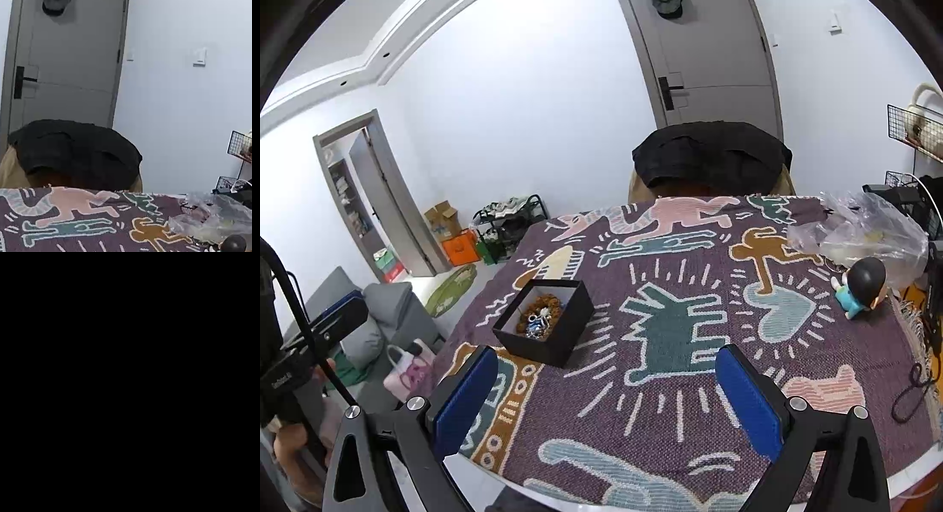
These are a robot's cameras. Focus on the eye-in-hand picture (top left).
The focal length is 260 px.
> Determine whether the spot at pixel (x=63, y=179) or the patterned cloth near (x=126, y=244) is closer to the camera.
The patterned cloth near (x=126, y=244) is the nearer one.
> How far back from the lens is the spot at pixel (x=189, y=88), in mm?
Depth: 1451 millimetres.
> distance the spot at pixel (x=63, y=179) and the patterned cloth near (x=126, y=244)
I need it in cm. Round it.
41 centimetres
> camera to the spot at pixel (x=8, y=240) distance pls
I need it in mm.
430 millimetres.
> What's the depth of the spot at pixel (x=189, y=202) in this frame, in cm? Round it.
I'd estimate 71 centimetres.
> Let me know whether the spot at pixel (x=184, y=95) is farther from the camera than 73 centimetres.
Yes.
